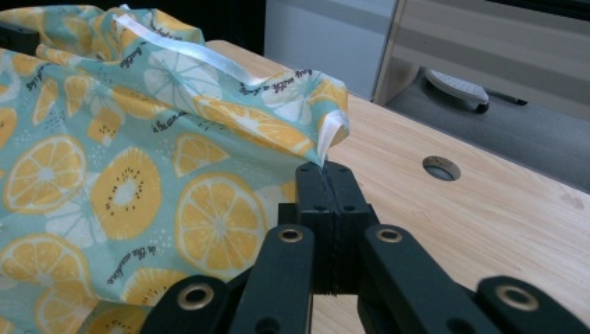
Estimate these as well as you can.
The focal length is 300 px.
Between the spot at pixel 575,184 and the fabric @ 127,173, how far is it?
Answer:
166.7 cm
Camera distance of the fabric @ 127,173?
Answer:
16.4 cm
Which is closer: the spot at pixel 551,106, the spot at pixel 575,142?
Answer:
The spot at pixel 551,106
